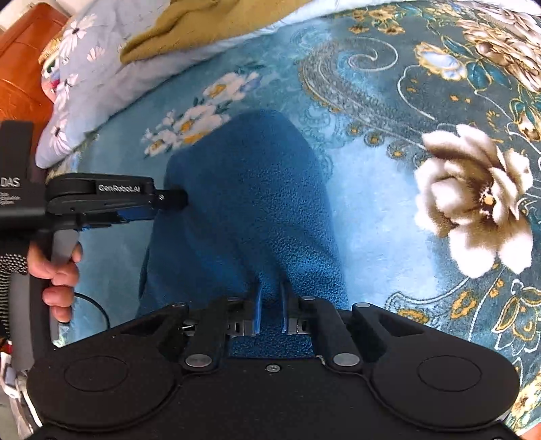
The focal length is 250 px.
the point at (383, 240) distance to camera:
21cm
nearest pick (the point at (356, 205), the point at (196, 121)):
the point at (356, 205)
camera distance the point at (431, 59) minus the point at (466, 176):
4cm
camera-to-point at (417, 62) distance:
24cm
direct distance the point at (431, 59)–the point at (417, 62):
3cm
